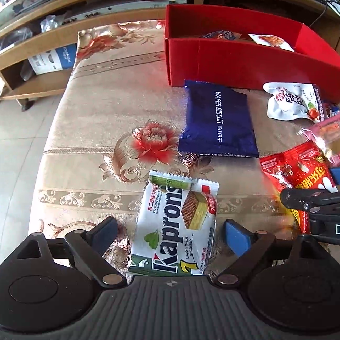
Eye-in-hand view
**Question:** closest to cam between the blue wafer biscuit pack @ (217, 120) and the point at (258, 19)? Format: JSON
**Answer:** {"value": "blue wafer biscuit pack @ (217, 120)"}

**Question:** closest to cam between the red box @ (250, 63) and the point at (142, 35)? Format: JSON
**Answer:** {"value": "red box @ (250, 63)"}

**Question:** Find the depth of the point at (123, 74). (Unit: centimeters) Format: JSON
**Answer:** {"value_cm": 24.8}

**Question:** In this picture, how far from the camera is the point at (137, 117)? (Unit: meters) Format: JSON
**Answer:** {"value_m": 0.206}

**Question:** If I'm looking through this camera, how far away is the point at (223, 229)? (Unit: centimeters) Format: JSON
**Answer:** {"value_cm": 14.2}

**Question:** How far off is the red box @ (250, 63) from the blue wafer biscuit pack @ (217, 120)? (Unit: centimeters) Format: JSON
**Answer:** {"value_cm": 8.9}

